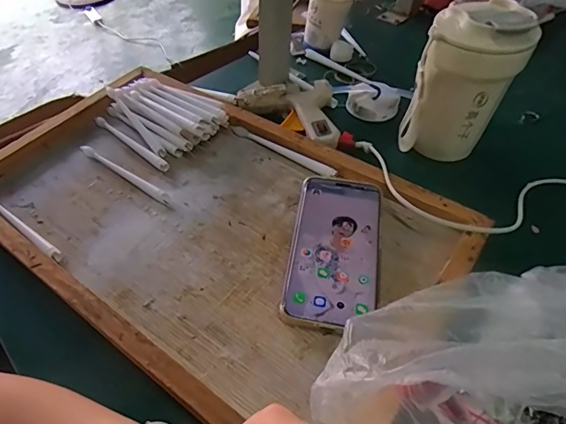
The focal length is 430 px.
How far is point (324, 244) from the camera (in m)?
0.389
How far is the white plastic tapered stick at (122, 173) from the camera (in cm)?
48.2
